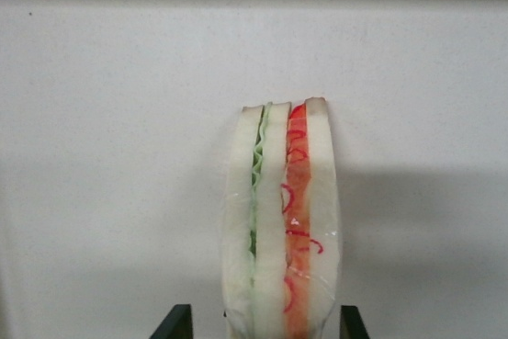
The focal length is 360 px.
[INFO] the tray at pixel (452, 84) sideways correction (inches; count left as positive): -4
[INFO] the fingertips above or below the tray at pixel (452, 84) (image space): below
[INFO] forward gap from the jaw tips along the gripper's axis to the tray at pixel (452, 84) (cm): 5
